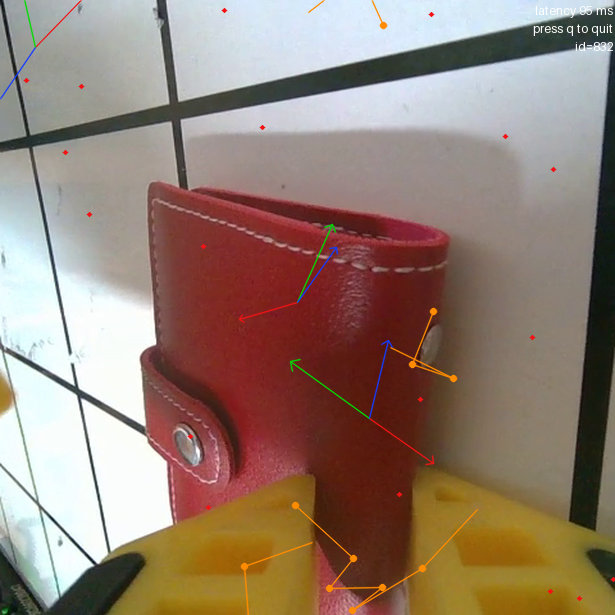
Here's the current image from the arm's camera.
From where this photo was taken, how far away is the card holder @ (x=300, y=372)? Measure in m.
0.083 m
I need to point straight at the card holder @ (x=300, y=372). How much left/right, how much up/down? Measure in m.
left 0.010 m and up 0.026 m
